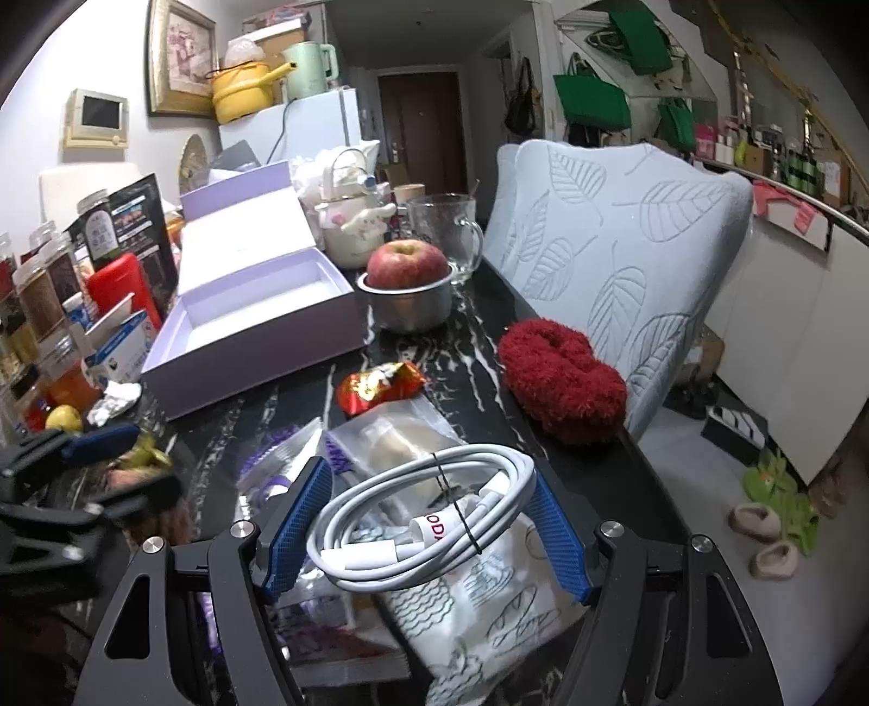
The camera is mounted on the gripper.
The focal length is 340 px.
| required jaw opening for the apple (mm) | 73 |
